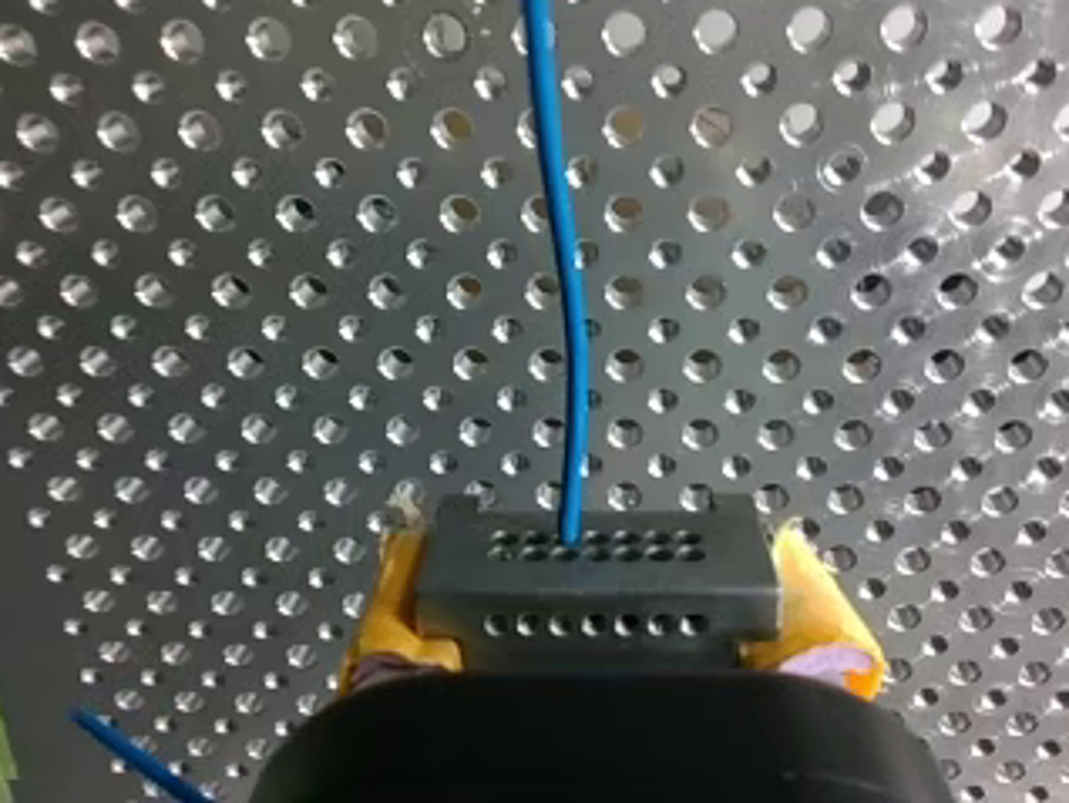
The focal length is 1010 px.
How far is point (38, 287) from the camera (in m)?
0.26
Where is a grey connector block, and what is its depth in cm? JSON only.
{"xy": [640, 599], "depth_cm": 11.3}
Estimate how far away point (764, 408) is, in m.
0.27
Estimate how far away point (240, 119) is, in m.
0.24
